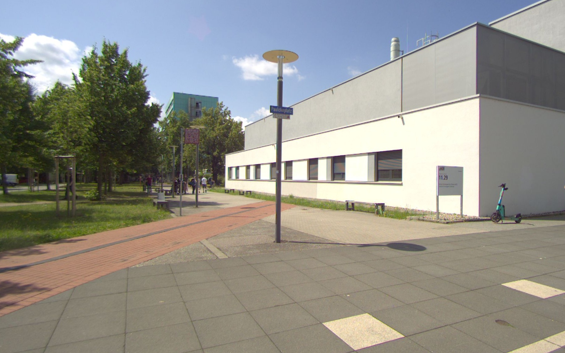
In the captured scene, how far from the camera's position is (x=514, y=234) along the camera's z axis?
8097 mm

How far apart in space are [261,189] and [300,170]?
323 inches

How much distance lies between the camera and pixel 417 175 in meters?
14.3

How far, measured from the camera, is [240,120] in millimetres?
62814

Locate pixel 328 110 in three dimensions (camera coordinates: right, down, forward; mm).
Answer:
(3551, -4872, 24910)

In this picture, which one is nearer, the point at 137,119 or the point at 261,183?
the point at 137,119

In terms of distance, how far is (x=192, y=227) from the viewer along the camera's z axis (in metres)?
9.11

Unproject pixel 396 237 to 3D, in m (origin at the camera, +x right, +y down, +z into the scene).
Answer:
(2.74, 1.39, 7.71)

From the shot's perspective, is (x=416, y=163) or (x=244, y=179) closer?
(x=416, y=163)

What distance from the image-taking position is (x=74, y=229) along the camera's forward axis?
8.17 m

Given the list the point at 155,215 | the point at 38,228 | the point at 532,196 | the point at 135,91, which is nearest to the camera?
the point at 38,228

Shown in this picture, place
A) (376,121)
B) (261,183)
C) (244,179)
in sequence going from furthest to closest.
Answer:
(244,179) > (261,183) > (376,121)

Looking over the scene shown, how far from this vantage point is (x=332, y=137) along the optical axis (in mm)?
20560

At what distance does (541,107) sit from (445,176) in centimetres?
681

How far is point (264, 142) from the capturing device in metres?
37.0

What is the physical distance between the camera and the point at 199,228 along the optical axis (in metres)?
9.21

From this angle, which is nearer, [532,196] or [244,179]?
[532,196]

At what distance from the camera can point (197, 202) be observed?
1901cm

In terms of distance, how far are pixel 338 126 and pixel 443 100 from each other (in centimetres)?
749

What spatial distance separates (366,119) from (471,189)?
6.95m

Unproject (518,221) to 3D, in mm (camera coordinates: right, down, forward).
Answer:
(7779, 1427, 10462)

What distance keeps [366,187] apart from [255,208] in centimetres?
638

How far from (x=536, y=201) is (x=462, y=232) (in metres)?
7.80
